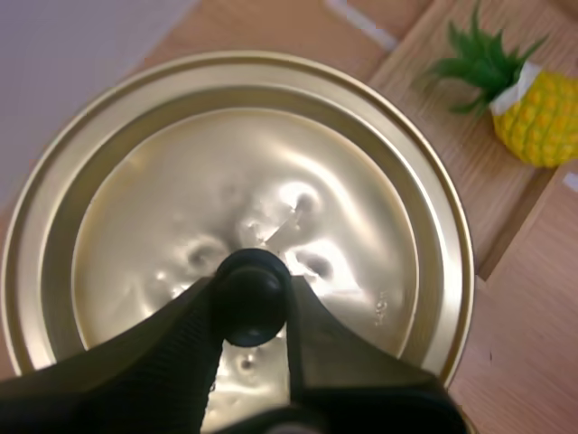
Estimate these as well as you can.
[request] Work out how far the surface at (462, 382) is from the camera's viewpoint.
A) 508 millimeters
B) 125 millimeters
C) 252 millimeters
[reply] C)
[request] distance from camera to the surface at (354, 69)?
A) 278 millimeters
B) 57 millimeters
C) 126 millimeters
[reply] A)
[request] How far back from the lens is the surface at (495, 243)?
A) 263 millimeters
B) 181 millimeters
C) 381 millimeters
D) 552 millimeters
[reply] A)
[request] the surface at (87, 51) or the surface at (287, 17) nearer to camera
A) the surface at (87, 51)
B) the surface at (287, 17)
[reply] A)
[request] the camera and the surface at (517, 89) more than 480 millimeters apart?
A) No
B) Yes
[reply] A)
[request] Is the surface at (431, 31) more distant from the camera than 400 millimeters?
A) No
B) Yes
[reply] A)
